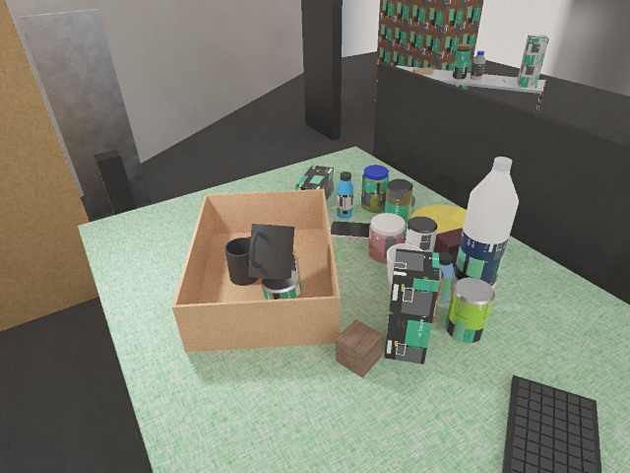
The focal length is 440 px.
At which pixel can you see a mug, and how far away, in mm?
(239, 262), 959 mm

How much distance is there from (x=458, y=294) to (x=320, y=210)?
0.454 m

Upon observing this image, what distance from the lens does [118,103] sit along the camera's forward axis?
2.527 meters

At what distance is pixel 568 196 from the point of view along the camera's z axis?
3.492ft

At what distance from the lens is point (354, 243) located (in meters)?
1.124

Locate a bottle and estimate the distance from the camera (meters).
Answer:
(345, 196), 1.179 meters

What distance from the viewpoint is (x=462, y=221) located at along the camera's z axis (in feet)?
3.884

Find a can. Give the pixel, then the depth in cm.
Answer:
[399,198], 111.0 cm

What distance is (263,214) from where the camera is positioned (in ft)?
3.748

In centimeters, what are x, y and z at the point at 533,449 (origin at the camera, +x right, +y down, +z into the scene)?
(32.8, 32.0, 66.1)

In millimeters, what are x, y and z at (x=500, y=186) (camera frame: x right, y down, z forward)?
(339, -91, 803)

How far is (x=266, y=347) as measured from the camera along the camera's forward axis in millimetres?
854

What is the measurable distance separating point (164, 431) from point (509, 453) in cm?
53.9

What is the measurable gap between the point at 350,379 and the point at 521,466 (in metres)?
0.290

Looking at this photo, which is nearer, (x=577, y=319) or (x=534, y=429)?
(x=534, y=429)

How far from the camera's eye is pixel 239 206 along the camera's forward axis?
1.125 meters

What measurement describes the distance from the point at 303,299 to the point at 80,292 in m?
1.728

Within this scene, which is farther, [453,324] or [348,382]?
[453,324]

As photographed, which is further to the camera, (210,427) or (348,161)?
(348,161)

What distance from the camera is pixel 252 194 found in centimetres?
110.7

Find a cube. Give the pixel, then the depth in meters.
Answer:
(358, 348), 0.769 meters
